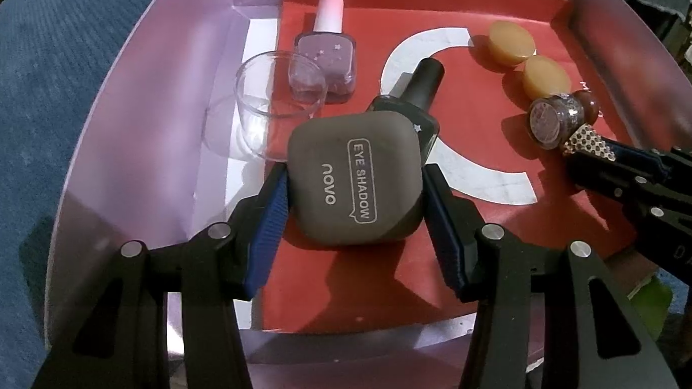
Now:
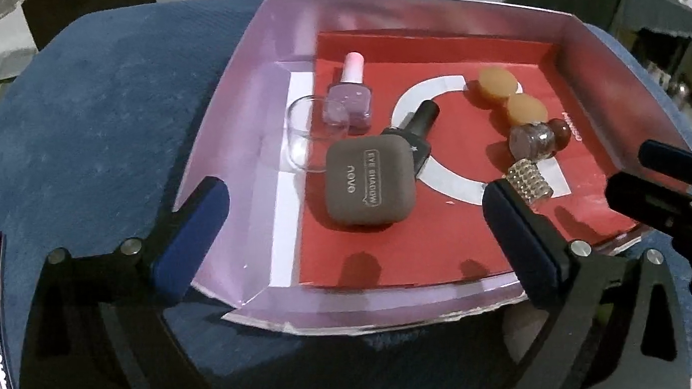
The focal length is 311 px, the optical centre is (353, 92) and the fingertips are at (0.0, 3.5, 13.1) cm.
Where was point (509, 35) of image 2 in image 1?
out of view
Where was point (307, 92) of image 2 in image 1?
[269, 46]
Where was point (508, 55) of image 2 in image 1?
[518, 9]
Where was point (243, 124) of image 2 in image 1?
[186, 94]
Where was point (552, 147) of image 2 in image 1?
[581, 126]
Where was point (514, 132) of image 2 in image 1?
[538, 106]
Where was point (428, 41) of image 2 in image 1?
out of view
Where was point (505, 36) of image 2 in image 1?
out of view
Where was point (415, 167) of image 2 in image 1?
[422, 158]
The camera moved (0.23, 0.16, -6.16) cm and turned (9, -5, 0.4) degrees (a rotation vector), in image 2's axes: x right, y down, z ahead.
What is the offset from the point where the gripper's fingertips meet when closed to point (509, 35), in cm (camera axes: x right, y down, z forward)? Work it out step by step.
In image 1: out of view, so can't triangulate
Depth ~ 28.3 cm
Right of the camera ~ 15.9 cm
Down from the camera ~ -5.8 cm
Offset = (right, down, depth) - fingertips = (15.9, -5.8, 28.3) - (0.0, 3.5, 13.1) = (15.9, -9.3, 15.2) cm
Between the fingers? no
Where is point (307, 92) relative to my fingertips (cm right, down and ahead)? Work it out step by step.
In image 1: (269, 46)
Lens distortion: small
Corrected for the turn = (269, 46) rotated by (-9, 5, -0.4) degrees = (298, 96)
Parallax in x = 298 - 307 = -9 px, too small to triangulate
Depth ~ 25.9 cm
Right of the camera = (x - centre x) * depth / focal length = (307 - 353) * 25.9 / 311 = -3.8 cm
Down from the camera = (y - centre y) * depth / focal length = (92 - 92) * 25.9 / 311 = 0.0 cm
Offset = (right, down, depth) - fingertips = (-3.8, 0.0, 25.9) - (0.0, 3.5, 13.1) = (-3.8, -3.5, 12.8) cm
Between the fingers? no
